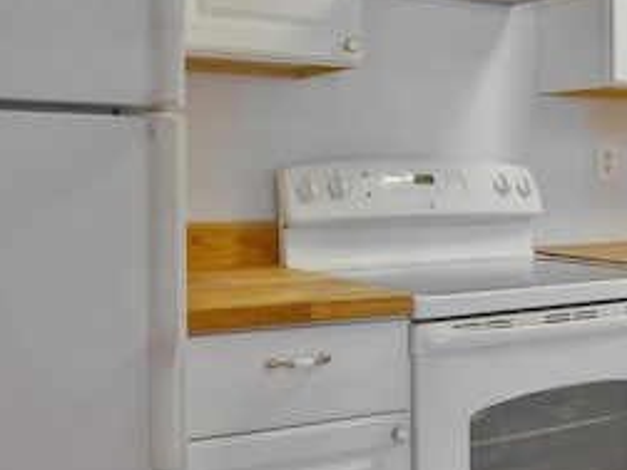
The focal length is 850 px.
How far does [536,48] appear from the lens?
8.18 ft

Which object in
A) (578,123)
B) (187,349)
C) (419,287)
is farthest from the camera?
(578,123)

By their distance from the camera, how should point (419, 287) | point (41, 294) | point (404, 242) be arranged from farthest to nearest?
point (404, 242) > point (419, 287) > point (41, 294)

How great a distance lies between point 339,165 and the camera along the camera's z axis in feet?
7.00

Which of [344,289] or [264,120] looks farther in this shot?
[264,120]

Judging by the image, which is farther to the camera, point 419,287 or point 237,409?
point 419,287

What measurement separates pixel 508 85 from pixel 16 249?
1686mm

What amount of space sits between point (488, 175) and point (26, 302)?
1476 millimetres

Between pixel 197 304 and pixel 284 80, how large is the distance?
84 centimetres

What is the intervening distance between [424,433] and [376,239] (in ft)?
2.09

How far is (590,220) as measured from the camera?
2622 millimetres

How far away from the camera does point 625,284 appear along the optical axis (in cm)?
185

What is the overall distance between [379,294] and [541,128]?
1.16 metres

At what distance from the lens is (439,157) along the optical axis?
234cm

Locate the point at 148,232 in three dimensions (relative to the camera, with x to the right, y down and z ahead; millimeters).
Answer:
(-236, -5, 1232)

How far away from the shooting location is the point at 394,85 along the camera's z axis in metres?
2.28

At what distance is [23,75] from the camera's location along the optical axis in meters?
1.15

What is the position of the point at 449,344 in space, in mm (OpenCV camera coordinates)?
(262, 208, 1634)

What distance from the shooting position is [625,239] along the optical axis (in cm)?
269

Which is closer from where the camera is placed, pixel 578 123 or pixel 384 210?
pixel 384 210

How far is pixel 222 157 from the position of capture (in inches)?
81.3

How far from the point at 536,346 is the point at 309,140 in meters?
0.79

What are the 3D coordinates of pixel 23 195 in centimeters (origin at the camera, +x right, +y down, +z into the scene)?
(-39, -6, 115)
